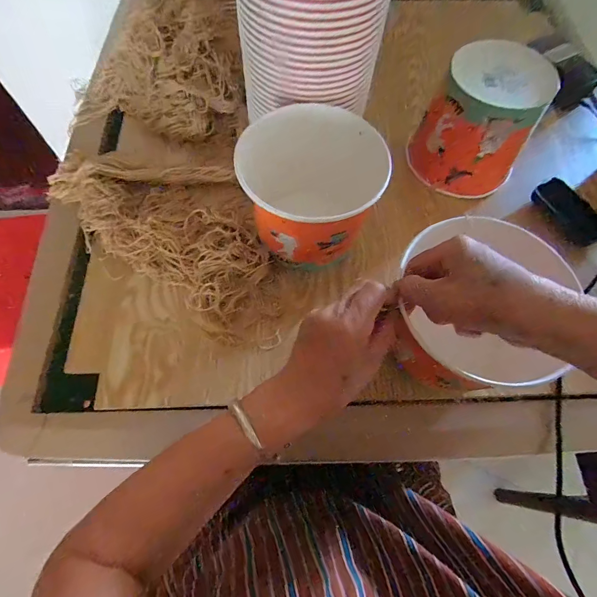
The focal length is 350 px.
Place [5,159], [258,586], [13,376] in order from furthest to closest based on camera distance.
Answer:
1. [5,159]
2. [13,376]
3. [258,586]

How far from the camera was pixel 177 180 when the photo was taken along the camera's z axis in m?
0.499

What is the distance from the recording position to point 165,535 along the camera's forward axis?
0.281 m

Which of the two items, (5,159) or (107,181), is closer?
(107,181)

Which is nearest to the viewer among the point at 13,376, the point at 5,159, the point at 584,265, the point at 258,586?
the point at 258,586

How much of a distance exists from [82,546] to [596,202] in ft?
2.504

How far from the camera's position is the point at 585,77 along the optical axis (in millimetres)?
589

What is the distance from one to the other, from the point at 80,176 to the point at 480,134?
0.540m

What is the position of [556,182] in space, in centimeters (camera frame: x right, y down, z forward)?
(36.6, -16.4, 49.6)

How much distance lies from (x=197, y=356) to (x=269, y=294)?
0.116 metres

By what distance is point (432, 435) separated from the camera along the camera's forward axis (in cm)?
42.1

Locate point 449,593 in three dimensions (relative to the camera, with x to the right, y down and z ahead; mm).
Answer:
(112, 219, 259)

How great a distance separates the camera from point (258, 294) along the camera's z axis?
17.42 inches

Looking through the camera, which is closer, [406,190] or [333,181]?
[333,181]

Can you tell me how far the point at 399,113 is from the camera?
108.1 cm

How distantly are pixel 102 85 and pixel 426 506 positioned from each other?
756mm

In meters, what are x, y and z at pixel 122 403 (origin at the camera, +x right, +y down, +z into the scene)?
(-0.198, 0.119, 0.393)

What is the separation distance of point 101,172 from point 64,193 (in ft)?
0.208

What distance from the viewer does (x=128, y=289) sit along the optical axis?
0.451 m

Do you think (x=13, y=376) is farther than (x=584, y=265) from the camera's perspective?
No

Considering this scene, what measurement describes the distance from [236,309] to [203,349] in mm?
62

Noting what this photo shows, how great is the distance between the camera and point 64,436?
0.435m

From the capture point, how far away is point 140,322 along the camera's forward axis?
0.441 meters
